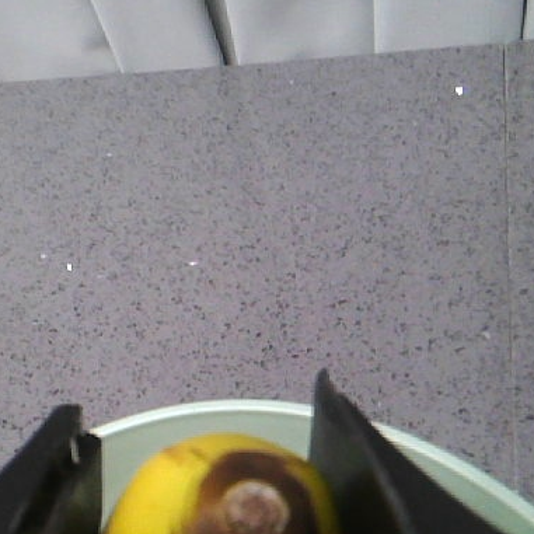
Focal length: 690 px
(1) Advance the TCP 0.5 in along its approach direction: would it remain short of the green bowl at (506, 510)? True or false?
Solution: true
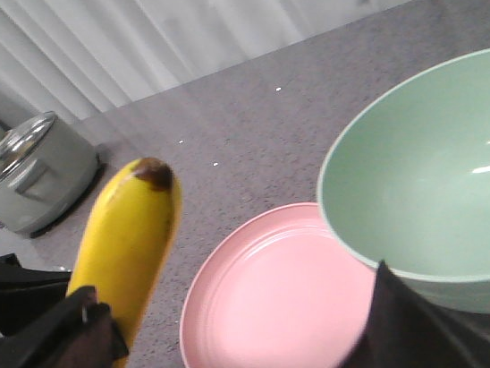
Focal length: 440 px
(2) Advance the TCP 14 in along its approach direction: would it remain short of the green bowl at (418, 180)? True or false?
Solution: false
